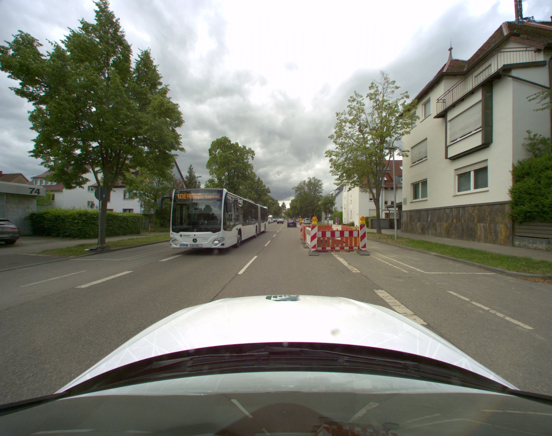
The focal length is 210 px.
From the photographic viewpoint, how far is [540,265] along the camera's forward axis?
19.5ft

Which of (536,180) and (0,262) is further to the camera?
(536,180)

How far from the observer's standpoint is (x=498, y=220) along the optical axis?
9.97 metres

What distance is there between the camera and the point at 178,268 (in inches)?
265

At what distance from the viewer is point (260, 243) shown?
535 inches

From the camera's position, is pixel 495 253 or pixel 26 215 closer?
pixel 495 253

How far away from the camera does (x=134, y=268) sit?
261 inches

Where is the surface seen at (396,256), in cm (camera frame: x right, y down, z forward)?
(470, 158, 834)

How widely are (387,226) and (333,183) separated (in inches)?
540

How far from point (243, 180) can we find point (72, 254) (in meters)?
26.7

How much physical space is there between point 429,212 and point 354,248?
992 cm

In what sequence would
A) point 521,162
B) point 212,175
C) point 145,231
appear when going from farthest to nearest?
1. point 212,175
2. point 145,231
3. point 521,162

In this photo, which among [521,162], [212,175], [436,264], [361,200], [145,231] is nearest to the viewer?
[436,264]

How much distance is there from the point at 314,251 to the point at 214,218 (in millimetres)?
6940

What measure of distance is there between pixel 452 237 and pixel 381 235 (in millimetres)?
4055

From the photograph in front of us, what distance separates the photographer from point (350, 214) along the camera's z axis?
39.7 m

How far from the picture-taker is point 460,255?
25.6 feet

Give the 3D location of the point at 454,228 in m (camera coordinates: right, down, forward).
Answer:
(10.83, 0.72, 12.76)

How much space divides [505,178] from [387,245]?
602 cm

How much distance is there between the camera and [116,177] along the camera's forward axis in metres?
11.1

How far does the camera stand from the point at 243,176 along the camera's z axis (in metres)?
34.9

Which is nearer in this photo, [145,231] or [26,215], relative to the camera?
[26,215]

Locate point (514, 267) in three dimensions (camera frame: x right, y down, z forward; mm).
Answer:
(6564, 1405, 5787)
